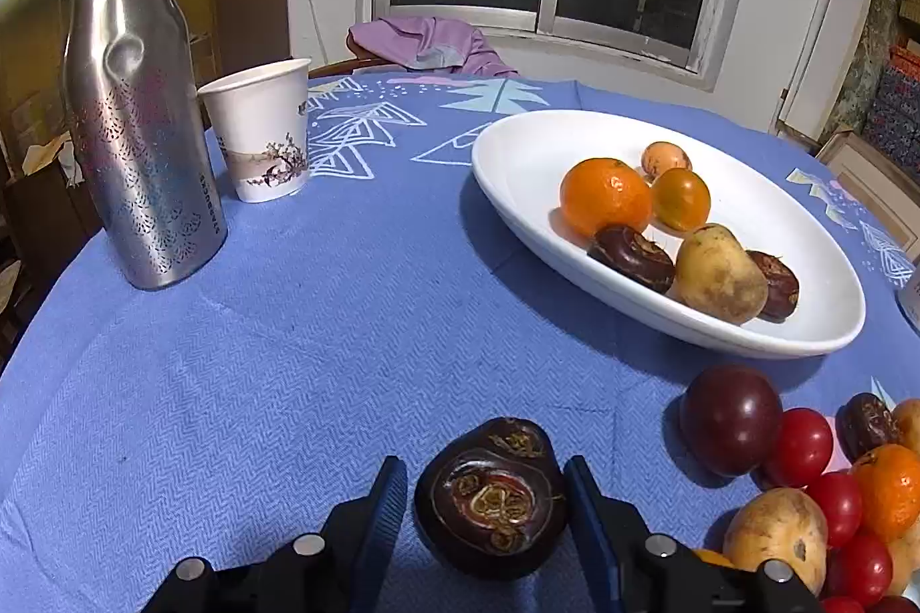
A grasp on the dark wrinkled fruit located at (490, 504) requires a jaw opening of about 4.1cm.
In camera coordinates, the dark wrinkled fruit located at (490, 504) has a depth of 10.0cm.
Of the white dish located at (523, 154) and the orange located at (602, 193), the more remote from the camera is the white dish.
